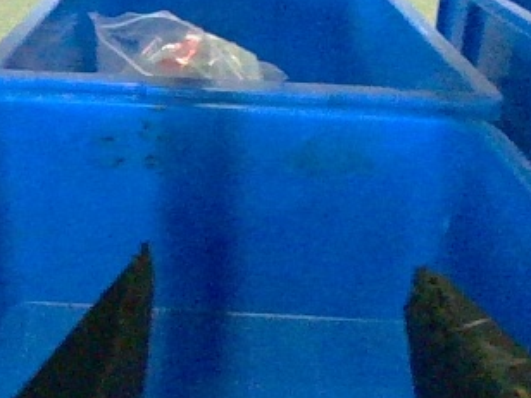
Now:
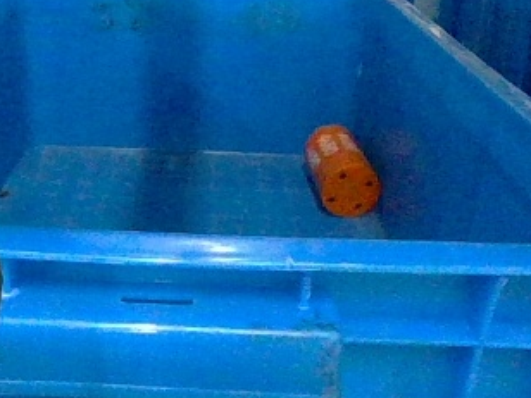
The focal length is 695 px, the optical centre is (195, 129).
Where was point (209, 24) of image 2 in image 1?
[249, 162]
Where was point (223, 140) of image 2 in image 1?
[261, 299]
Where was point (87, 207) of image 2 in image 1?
out of view
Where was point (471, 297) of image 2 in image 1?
out of view
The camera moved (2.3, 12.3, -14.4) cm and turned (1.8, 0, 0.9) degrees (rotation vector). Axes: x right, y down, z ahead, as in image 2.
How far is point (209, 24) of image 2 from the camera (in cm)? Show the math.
Match in image 1: (249, 162)
Lens distortion: small
Without the rotation = (249, 162) rotated by (-1.8, 0, -0.9) degrees = (250, 183)
Disparity in y = 183 − 24 = 159 px
Pixels from centre = 183 − 129 = 54 px
Depth = (focal length × move down − pixels from centre × move ahead) ÷ disparity = (695 × 12.3 − 54 × (-14.4)) ÷ 159 = (8548.5 − (-777.6)) ÷ 159 = 9326.1 ÷ 159 = 58.7 cm
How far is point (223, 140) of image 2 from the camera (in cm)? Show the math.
Match in image 1: (261, 299)
Lens distortion: small
Without the rotation = (261, 299) rotated by (-1.8, 0, -0.9) degrees = (264, 321)
Disparity in y = 321 − 140 = 181 px
Pixels from centre = 321 − 129 = 192 px
Depth = (focal length × move down − pixels from centre × move ahead) ÷ disparity = (695 × 12.3 − 192 × (-14.4)) ÷ 181 = (8548.5 − (-2764.8)) ÷ 181 = 11313.3 ÷ 181 = 62.5 cm
